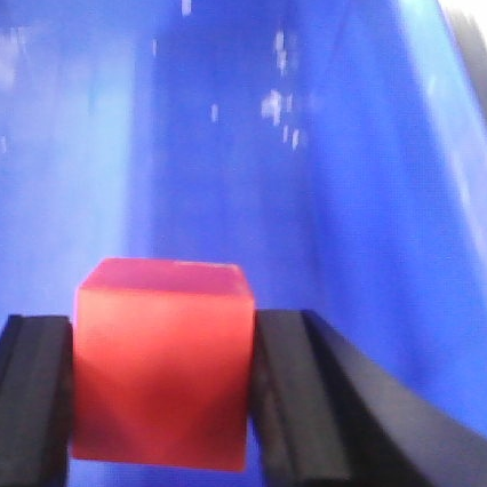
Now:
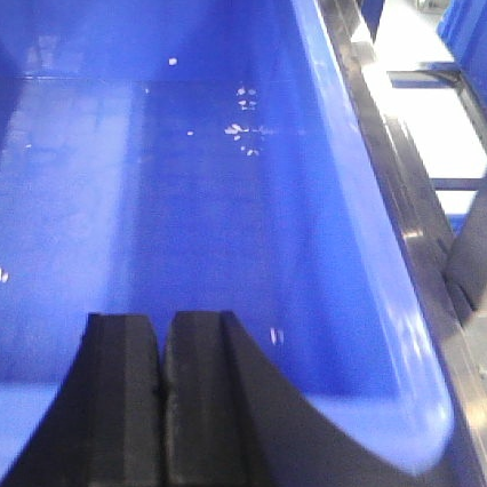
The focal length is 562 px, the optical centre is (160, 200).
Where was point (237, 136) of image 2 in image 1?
[277, 116]
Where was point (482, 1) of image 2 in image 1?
out of view
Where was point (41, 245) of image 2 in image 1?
[28, 300]
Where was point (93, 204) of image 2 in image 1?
[92, 231]
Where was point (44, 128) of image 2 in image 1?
[22, 114]
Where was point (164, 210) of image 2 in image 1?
[185, 237]
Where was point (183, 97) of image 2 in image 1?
[202, 55]
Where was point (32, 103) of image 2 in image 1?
[5, 76]
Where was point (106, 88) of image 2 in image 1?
[101, 46]
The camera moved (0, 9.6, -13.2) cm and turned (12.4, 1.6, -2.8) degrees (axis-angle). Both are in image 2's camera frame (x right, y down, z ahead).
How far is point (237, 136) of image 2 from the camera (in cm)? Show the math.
Same point in image 1: (277, 116)
Lens distortion: small
Corrected for the turn = (277, 116) rotated by (-12.4, -1.6, 2.8) degrees = (261, 244)
Disparity in y = 244 - 136 = 108 px
Pixels from centre = 244 - 200 = 44 px
Depth = (focal length * move down - pixels from centre * move ahead) / disparity = (562 * 9.6 - 44 * (-13.2)) / 108 = (5395.2 - (-580.8)) / 108 = 5976 / 108 = 55.3 cm
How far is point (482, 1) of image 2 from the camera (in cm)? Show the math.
Same point in image 1: out of view, so can't triangulate
Estimated depth ~ 92.5 cm
